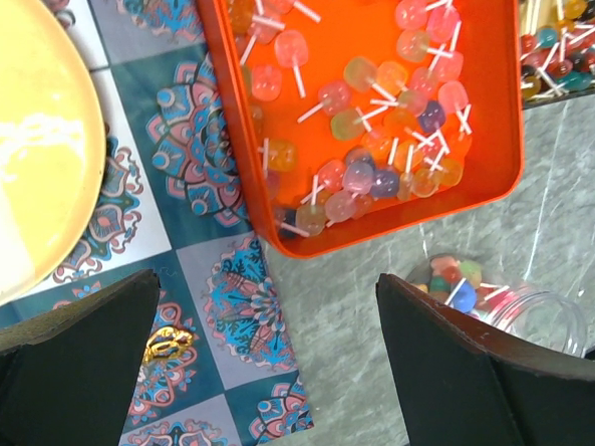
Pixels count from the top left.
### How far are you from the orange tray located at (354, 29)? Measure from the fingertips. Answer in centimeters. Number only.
20.1

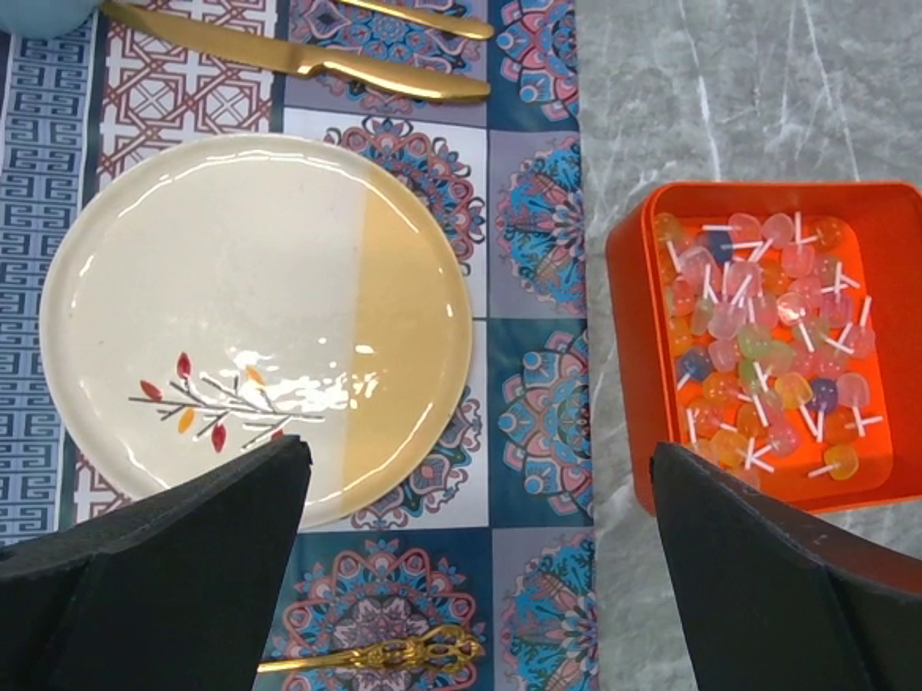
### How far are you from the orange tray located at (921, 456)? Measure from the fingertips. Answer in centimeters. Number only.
35.1

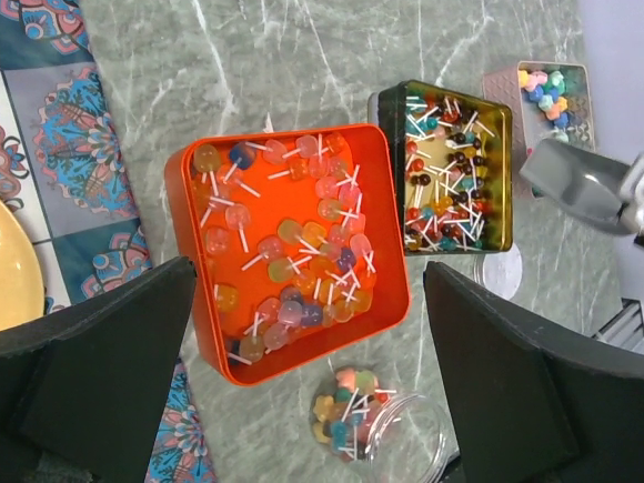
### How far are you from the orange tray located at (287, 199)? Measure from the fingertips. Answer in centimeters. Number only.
24.9

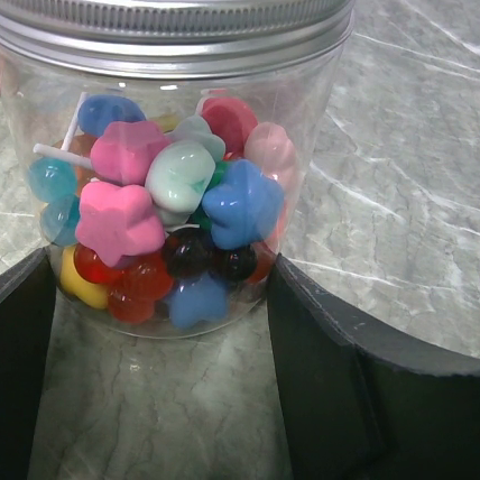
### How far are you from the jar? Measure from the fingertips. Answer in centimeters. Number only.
8.8

